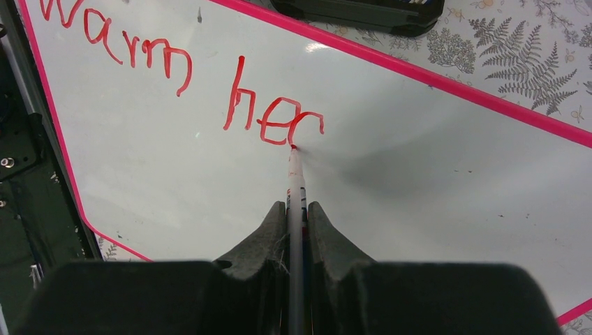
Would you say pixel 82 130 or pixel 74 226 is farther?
pixel 74 226

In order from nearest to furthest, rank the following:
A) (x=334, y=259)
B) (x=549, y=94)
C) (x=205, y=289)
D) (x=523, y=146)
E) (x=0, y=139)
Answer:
(x=205, y=289) < (x=334, y=259) < (x=523, y=146) < (x=549, y=94) < (x=0, y=139)

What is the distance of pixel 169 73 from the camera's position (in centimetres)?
19.7

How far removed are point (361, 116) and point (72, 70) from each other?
219 mm

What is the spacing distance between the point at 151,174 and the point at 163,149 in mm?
36

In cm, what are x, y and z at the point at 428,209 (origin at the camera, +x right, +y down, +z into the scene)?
(7.9, 2.4, 18.3)

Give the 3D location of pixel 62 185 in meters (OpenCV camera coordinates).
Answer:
(-0.313, 0.019, 0.396)

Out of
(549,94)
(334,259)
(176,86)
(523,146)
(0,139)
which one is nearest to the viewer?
(334,259)

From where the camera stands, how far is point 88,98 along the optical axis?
237 millimetres

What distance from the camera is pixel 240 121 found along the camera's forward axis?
19.7cm

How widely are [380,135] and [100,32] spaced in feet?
0.64

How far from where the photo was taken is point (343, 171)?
7.47 inches

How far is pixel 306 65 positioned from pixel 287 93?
0.77 inches

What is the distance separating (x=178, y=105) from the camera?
20.8 centimetres

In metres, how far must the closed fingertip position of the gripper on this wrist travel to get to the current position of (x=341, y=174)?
0.05

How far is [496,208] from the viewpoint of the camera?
0.550 ft

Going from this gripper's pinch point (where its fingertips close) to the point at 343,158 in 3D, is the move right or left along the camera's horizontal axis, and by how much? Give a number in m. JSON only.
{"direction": "right", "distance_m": 0.028}

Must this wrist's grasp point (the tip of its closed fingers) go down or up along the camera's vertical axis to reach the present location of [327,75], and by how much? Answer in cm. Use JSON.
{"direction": "up", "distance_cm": 7.0}

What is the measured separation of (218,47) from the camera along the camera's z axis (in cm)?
17.5

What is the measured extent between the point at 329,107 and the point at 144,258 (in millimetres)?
292

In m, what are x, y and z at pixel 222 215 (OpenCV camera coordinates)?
(-0.065, 0.037, 0.255)

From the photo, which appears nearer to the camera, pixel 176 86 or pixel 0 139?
pixel 176 86

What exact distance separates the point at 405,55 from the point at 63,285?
428mm

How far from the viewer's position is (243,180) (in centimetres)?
22.3

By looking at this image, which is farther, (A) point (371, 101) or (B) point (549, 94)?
(B) point (549, 94)

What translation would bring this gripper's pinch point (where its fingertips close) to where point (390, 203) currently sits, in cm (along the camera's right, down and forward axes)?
(5.8, 0.2, 4.0)

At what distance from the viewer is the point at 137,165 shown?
260 mm
